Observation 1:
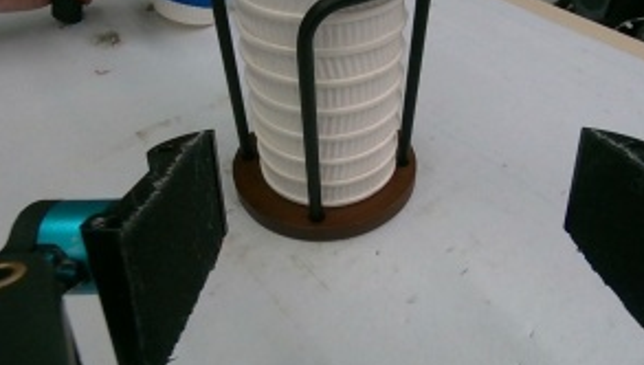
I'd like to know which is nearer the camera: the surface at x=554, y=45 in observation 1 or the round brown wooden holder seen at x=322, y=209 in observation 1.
The round brown wooden holder seen at x=322, y=209 in observation 1.
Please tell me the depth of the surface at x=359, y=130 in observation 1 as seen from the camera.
22.4 centimetres.
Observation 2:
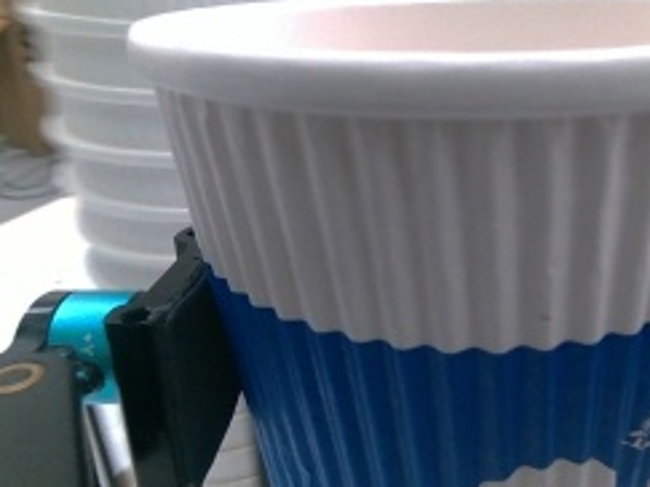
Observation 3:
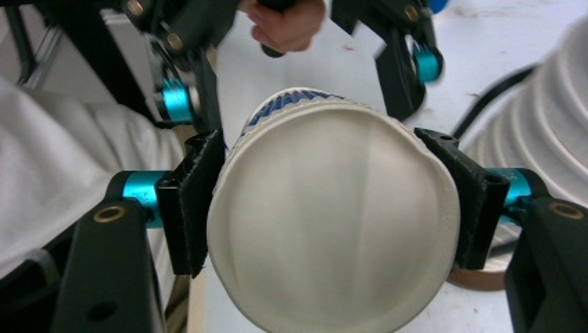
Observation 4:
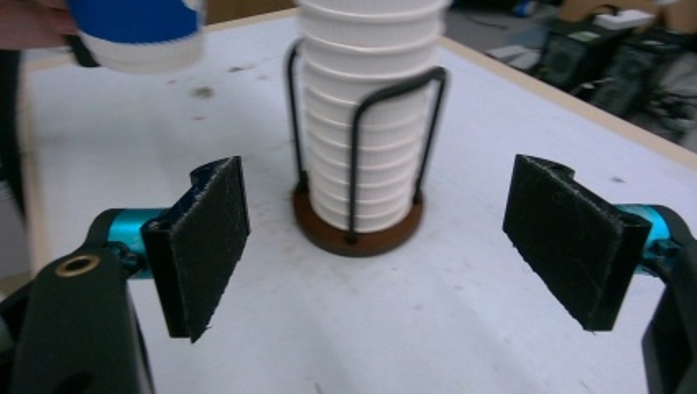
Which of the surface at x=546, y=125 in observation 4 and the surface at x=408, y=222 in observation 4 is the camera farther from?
The surface at x=546, y=125 in observation 4.
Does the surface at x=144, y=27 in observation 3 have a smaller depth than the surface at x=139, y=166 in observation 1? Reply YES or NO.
YES.
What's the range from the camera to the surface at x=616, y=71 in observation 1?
36.5 centimetres.
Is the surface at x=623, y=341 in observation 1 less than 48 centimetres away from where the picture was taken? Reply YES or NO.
YES.
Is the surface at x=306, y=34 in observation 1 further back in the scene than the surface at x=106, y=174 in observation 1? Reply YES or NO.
NO.
